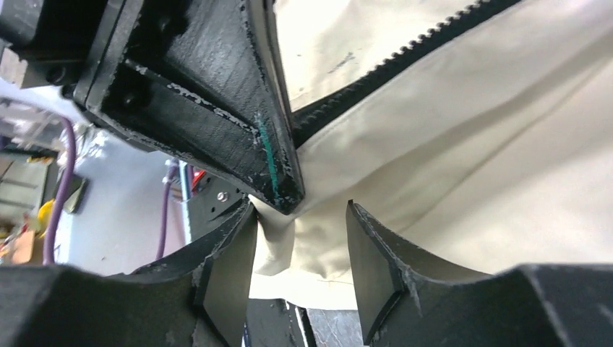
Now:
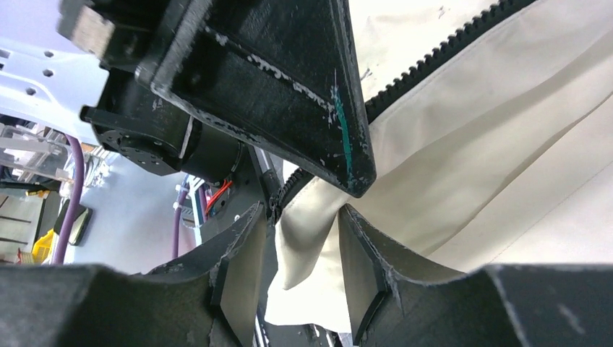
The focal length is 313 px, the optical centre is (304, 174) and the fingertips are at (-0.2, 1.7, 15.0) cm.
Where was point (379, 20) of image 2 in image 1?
[363, 3]
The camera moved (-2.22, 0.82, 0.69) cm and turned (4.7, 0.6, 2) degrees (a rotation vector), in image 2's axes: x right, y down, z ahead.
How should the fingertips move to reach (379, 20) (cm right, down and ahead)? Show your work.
Match in image 1: (363, 3)
Lens distortion: small
With the camera's turn undone = (363, 3) rotated by (-4.7, -0.6, -2) degrees = (352, 33)
Disparity in x = 352 - 379 = -27 px
Pixels from centre = 352 - 304 = 48 px
Depth = (focal length * move right - pixels from centre * move ahead) / disparity = (313 * (-2.22) - 48 * 0.69) / (-27) = (-694.86 - 33.12) / (-27) = -727.98 / (-27) = 27.0 cm
Right of the camera = (x - centre x) * depth / focal length = (379 - 304) * 27.0 / 313 = 6.5 cm
Down from the camera = (y - centre y) * depth / focal length = (20 - 174) * 27.0 / 313 = -13.3 cm
Offset = (right, down, depth) - fingertips = (6.5, -13.3, 27.0) - (-0.2, 1.7, 15.0) = (6.7, -15.0, 12.0) cm
Would closing now pinch that exact spot? no
